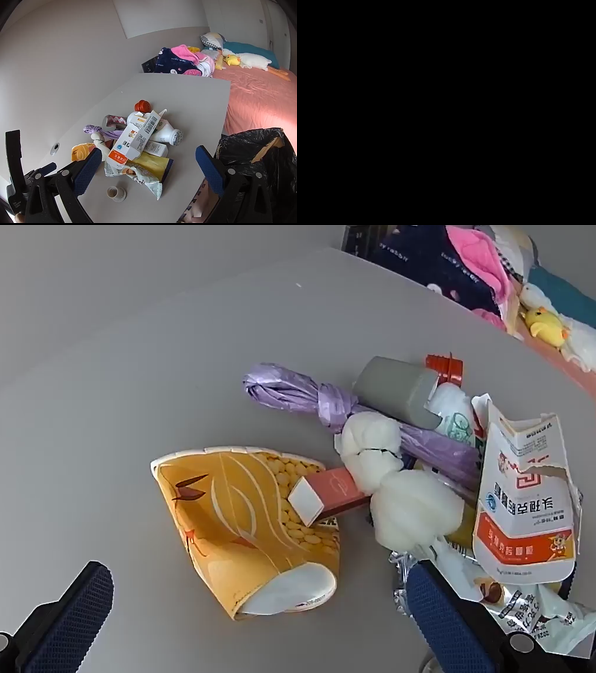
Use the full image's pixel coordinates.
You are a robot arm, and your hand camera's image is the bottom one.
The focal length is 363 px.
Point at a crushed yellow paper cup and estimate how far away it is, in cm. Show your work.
Pixel: (254, 528)
Edge pixels: (230, 446), (275, 614)
Span in pixels = sqrt((275 - 230)^2 + (614 - 446)^2) = 174 px
Real span: about 8.4 cm
Distance = focal length * real span / span in pixels = 363 * 8.4 / 174 = 17.5 cm
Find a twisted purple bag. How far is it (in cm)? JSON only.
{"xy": [301, 393], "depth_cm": 19.2}
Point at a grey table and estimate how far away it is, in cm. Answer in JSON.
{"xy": [96, 428], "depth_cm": 22.9}
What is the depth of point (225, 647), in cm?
15.7
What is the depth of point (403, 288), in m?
0.433
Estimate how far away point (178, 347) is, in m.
0.292
